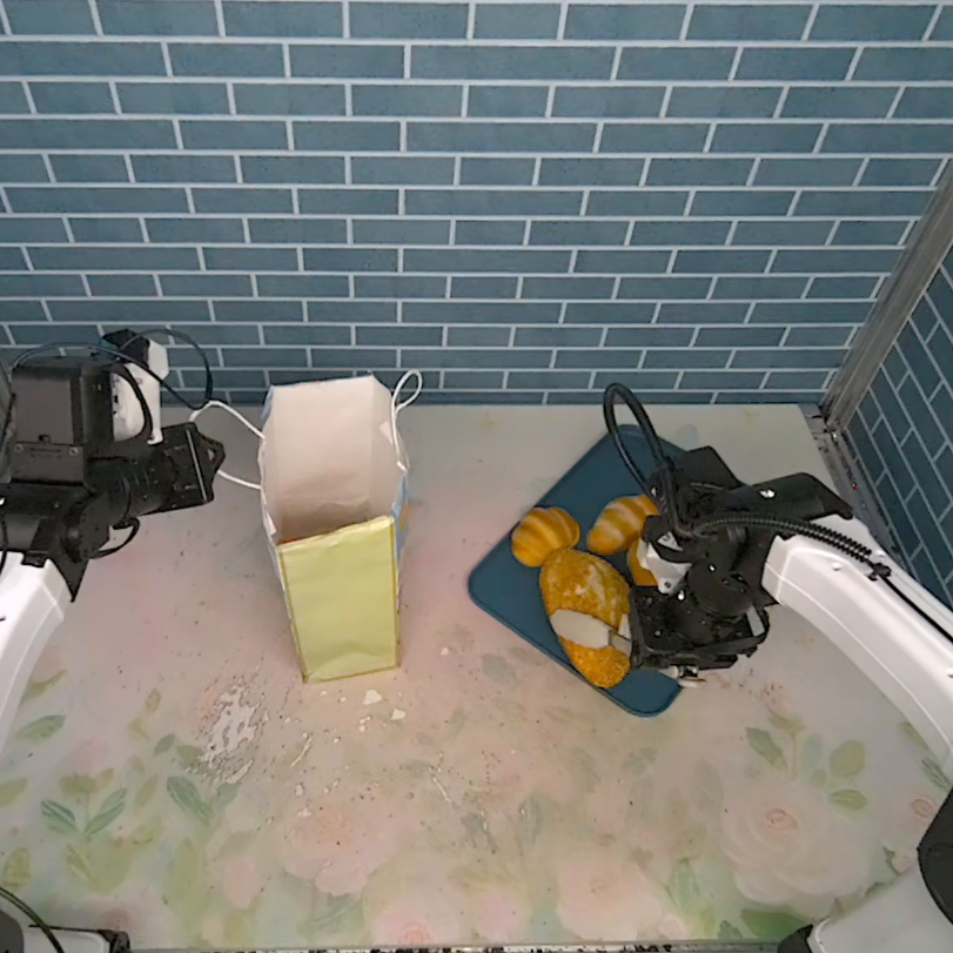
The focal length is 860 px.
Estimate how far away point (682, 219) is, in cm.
105.3
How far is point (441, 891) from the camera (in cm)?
83.0
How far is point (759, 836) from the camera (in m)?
0.863
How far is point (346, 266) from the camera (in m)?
1.104
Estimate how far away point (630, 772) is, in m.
0.903
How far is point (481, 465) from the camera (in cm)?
119.0
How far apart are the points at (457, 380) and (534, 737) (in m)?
0.542
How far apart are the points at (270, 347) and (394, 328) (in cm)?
17.5
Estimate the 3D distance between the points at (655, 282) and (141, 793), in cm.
86.4
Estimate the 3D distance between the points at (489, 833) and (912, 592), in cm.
48.8
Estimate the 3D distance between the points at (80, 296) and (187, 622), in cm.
46.1
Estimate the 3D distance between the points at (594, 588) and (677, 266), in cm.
44.0
